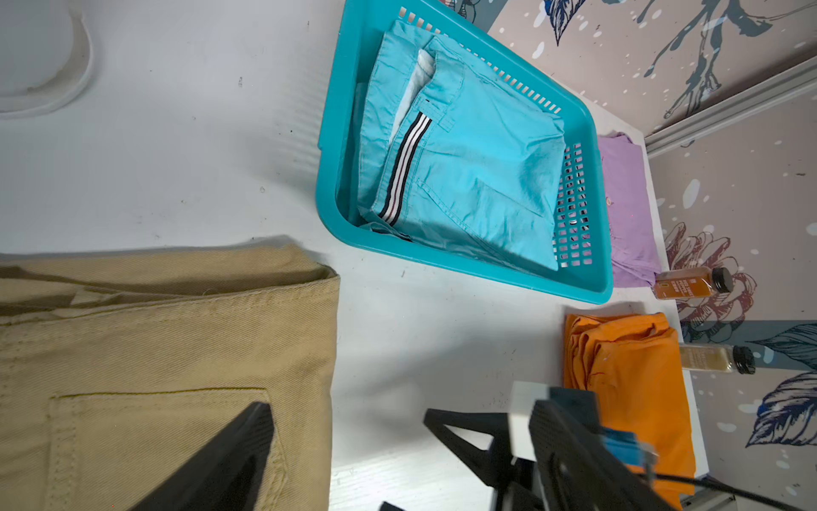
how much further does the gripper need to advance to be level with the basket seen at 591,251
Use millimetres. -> 255
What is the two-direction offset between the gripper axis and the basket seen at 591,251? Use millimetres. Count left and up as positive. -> (-233, -73)
